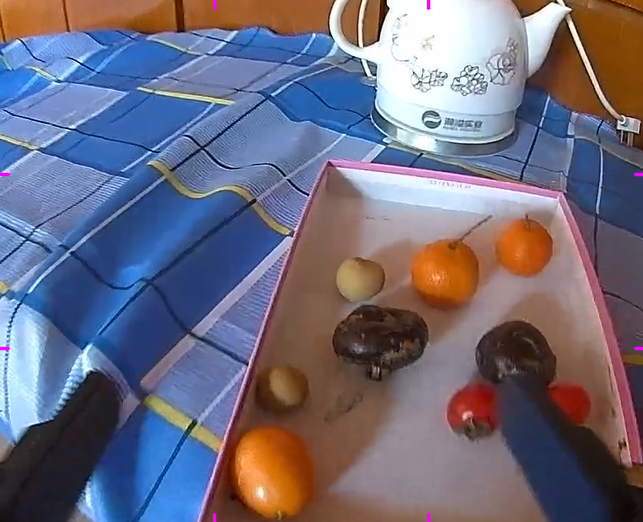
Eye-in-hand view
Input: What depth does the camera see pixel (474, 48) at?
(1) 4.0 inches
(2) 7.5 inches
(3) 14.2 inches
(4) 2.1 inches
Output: 3
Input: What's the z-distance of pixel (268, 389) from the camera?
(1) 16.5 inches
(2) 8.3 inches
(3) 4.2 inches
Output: 2
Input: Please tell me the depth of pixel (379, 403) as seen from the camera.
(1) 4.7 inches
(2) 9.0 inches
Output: 2
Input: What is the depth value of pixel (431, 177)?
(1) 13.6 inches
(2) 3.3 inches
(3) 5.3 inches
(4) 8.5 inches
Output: 1
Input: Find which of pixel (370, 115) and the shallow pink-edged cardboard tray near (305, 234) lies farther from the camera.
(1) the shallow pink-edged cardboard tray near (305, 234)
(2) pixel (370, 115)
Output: 2
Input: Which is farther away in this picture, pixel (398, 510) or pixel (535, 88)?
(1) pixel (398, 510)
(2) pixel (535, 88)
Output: 2
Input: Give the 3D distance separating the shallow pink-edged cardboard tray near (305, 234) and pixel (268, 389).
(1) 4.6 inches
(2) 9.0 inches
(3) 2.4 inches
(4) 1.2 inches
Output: 1
